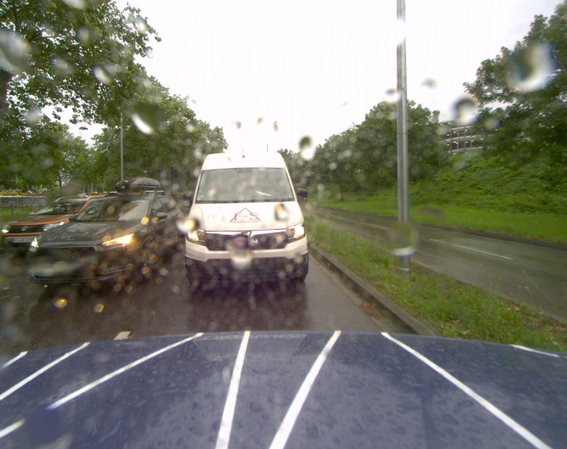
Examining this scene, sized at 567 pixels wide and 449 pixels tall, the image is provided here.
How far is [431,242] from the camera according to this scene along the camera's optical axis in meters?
10.7

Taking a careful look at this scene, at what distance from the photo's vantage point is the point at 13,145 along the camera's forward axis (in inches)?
385

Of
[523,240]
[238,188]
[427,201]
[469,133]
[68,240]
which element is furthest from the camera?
[427,201]

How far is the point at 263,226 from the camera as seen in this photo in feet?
13.2

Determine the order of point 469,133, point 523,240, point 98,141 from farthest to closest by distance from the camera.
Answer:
point 98,141 > point 469,133 > point 523,240

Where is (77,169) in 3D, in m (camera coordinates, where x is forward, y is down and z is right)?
(36.36, -8.25, -31.74)

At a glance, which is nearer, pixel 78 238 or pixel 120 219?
pixel 78 238

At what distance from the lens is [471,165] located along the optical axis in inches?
1181

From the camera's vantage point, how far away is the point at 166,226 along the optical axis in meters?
6.03

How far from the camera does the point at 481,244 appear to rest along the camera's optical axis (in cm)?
1273

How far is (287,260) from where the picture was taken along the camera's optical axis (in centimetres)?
390

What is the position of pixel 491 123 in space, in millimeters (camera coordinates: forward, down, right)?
(11254, -3940, 7902)

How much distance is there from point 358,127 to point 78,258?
25.1 metres

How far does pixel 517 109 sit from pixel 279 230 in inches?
470

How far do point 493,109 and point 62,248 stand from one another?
1662 centimetres

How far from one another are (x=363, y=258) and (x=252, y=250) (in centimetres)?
327

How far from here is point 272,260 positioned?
12.6 ft

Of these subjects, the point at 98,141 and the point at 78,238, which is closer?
the point at 78,238

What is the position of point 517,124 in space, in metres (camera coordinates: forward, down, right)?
(11.25, -3.89, 8.75)

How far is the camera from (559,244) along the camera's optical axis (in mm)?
9857

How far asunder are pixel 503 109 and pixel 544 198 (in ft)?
31.5

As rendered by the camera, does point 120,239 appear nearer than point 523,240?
Yes

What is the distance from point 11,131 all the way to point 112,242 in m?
10.8
